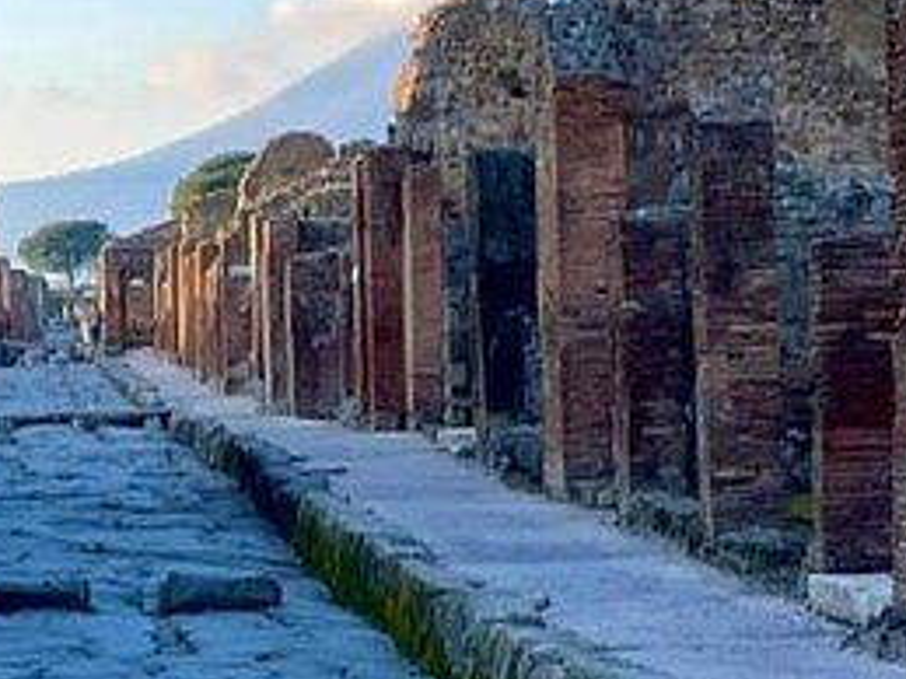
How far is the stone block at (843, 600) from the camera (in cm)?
857.8
